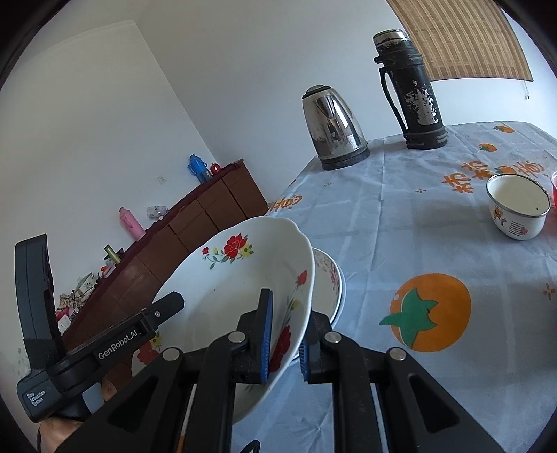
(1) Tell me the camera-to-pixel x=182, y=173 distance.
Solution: Roughly 227 cm.
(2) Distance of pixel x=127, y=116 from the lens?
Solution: 165 cm from the camera.
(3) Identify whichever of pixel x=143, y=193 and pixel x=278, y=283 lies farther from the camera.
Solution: Pixel x=143, y=193.
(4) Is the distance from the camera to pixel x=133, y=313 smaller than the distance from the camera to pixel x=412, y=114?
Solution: no
